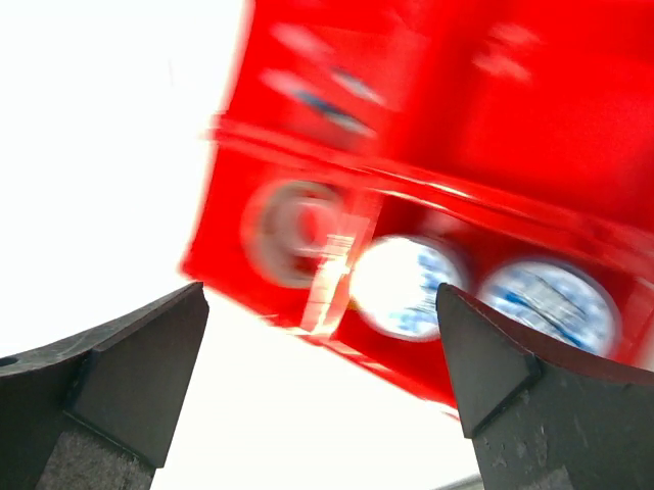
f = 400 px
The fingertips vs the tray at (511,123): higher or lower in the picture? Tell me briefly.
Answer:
The fingertips are lower in the picture.
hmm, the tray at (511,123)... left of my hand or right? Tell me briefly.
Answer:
Right.
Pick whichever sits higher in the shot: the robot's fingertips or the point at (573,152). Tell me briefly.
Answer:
The point at (573,152) is higher in the shot.
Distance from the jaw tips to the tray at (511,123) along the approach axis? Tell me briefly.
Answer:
About 16.4 cm.
